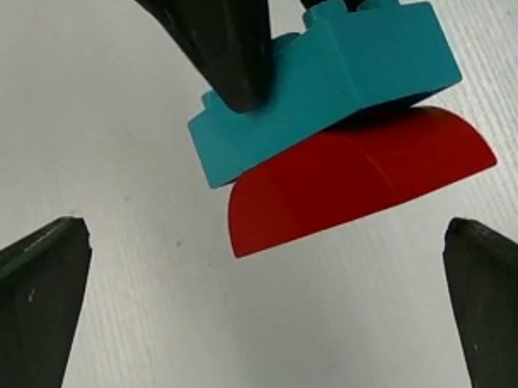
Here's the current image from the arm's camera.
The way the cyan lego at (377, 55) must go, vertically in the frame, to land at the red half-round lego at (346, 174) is down.
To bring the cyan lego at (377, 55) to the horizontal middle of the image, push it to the left.
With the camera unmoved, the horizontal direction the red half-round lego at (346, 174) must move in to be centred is left.
